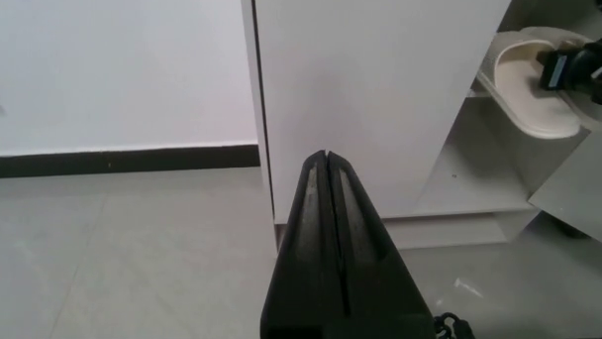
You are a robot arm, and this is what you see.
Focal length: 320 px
Tell me how far it is between the spot at (77, 165) and the spot at (486, 309). (Unit: inches) Use a full sentence.
Measured in 3D, the distance from the spot at (77, 165) to the spot at (486, 309) is 32.6 inches.
Tell me how far it is between the spot at (597, 279) and the spot at (50, 171). (Unit: inches) Use a full sentence.
Measured in 3D, the distance from the spot at (597, 279) to the spot at (50, 171) is 43.0 inches.
Tell me how far it is between the spot at (511, 150) and the spot at (209, 133). (Unit: inches) Use a full sentence.
Measured in 3D, the distance from the spot at (511, 150) to the spot at (209, 133) is 22.0 inches.
